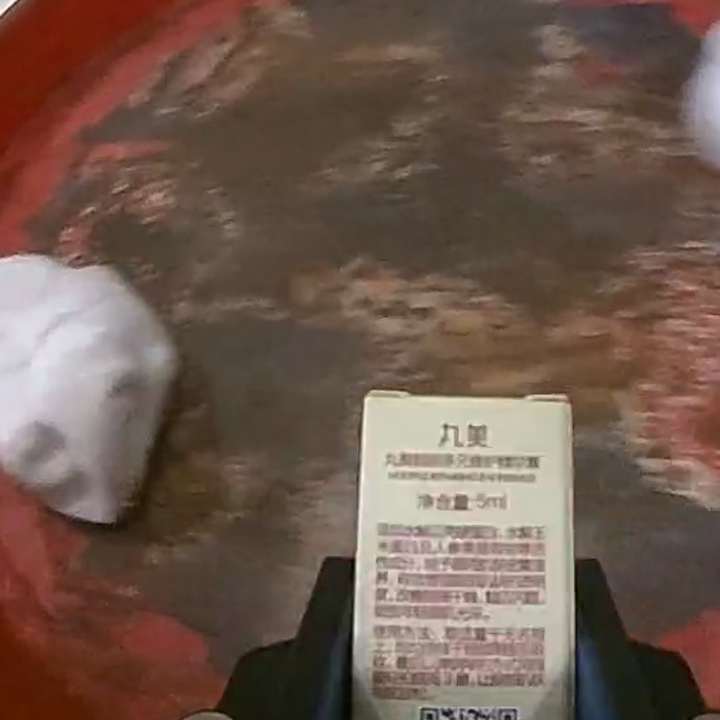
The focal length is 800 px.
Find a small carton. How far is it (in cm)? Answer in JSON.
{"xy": [460, 710], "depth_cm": 9.4}
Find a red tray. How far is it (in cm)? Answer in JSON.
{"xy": [358, 111], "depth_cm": 23.2}
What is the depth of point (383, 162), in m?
0.222
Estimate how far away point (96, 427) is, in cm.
15.1
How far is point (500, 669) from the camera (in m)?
0.096
